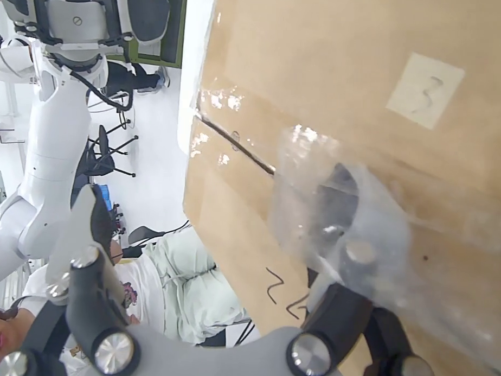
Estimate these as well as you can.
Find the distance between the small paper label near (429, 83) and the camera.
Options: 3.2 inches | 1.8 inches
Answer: 3.2 inches
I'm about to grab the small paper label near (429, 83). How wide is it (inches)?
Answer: 0.7 inches
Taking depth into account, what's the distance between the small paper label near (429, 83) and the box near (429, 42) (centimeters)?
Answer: 1.3 centimeters
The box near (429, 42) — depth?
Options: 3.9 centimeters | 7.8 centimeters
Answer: 7.8 centimeters
